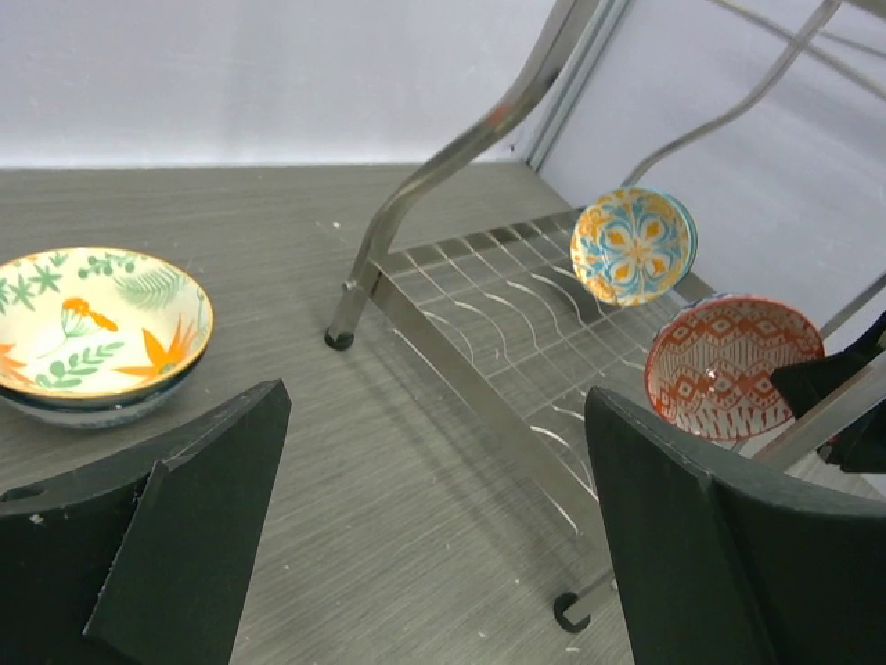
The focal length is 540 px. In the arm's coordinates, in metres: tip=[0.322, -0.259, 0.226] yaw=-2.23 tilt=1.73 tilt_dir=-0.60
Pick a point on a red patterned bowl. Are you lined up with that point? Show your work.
Red patterned bowl: pixel (712, 360)
Going straight down, the gripper lands at: (291, 656)
Gap right in the image ≈ 0.245 m
Gap up in the image ≈ 0.183 m
Image right, in the arm's axes = (cos(yaw), sin(yaw)) = (cos(-2.23), sin(-2.23)) = (-0.612, -0.790)
Image up, in the arm's axes = (-sin(yaw), cos(yaw)) = (0.790, -0.612)
Move = gap right · image right + gap up · image up = 0.245 · (-0.612, -0.790) + 0.183 · (0.790, -0.612) = (-0.005, -0.306) m
Target = tip + move = (0.322, -0.259) + (-0.005, -0.306) = (0.317, -0.565) m
Distance to move = √((-0.005)² + (-0.306)²) = 0.306 m
Lined up (within 0.02 m)? 0.306 ≥ 0.02, so no
